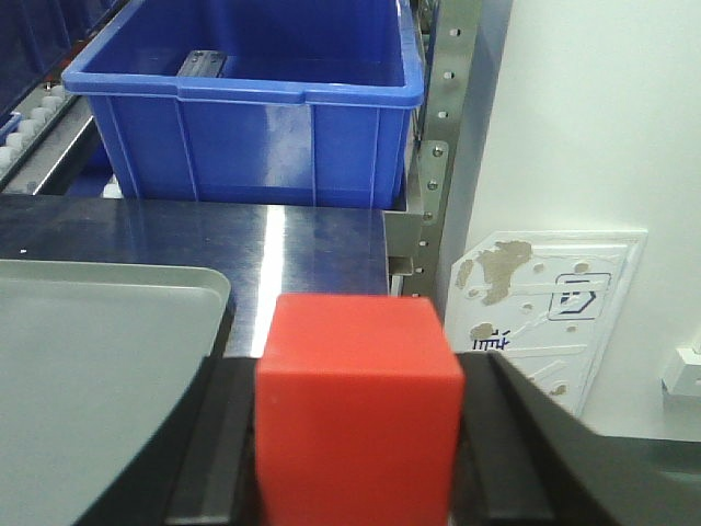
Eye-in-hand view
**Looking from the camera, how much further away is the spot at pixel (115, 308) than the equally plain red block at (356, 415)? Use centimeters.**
37.0

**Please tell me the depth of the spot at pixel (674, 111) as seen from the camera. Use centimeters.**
78.0

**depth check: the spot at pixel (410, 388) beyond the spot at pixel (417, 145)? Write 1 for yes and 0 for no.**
0

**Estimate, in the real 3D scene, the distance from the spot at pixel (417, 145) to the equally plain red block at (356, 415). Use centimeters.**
69.6

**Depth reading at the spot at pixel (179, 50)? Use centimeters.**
80.4

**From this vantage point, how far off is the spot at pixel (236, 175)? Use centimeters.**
59.4

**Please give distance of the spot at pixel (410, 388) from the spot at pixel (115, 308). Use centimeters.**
42.5

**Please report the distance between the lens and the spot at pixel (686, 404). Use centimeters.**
118.6

